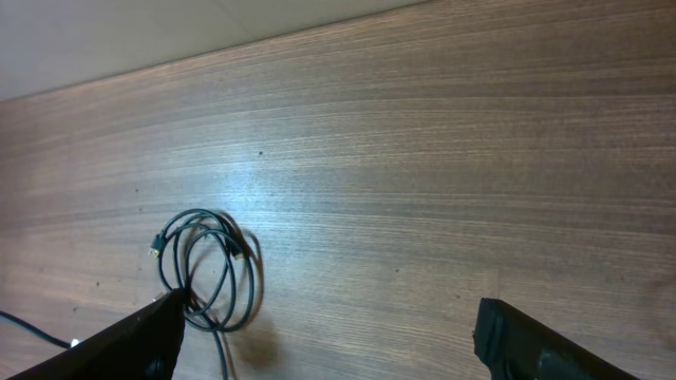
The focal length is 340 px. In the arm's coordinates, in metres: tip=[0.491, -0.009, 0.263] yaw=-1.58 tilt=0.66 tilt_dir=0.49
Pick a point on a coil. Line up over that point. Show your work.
Coil: pixel (212, 268)
Where the gripper would land: (429, 257)
Error right in the picture ≈ -0.280 m
Error up in the picture ≈ -0.022 m
Picture right, in the arm's axes = (cos(yaw), sin(yaw)) = (cos(-1.58), sin(-1.58)) = (-0.009, -1.000)
Picture up, in the arm's axes = (-sin(yaw), cos(yaw)) = (1.000, -0.009)
Move = error right × picture right + error up × picture up = -0.280 × (-0.009, -1.000) + (-0.022) × (1.000, -0.009) = (-0.019, 0.280) m
Goal = tip + move = (0.491, -0.009) + (-0.019, 0.280) = (0.472, 0.271) m
Length of the move = √((-0.019)² + 0.280²) = 0.281 m
Lined up before moving (within 0.02 m)? 0.281 ≥ 0.02, so no
